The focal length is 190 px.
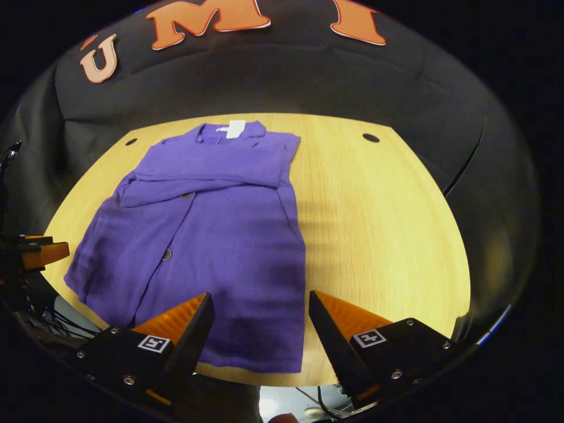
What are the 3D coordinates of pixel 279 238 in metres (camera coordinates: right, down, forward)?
(-0.003, 0.040, 0.250)

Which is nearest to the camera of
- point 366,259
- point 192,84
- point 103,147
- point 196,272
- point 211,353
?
point 211,353

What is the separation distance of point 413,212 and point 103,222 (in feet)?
1.953

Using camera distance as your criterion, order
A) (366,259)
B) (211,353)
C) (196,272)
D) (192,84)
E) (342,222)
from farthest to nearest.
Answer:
(192,84), (342,222), (366,259), (196,272), (211,353)

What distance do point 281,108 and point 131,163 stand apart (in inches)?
20.36

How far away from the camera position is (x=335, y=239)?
0.260 meters

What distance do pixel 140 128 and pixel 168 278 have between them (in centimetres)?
79.1

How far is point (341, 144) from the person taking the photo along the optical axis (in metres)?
0.445

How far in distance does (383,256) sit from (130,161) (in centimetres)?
66.3

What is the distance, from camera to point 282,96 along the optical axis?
19.80 inches

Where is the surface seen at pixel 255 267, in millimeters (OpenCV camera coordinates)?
(-31, 78, 222)

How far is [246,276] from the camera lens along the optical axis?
0.698ft

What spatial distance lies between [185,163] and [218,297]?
0.300m

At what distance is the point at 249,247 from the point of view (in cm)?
23.8

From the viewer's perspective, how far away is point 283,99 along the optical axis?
20.38 inches

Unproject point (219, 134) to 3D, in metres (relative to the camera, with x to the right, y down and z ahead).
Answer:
(-0.163, -0.240, 0.456)

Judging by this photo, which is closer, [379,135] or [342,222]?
[342,222]

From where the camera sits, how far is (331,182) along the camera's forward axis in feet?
1.116

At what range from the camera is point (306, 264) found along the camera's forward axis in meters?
0.234

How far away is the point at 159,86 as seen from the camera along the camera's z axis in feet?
1.301

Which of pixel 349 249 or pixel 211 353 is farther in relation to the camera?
pixel 349 249

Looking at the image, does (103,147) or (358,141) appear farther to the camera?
(103,147)

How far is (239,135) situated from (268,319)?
18.13 inches
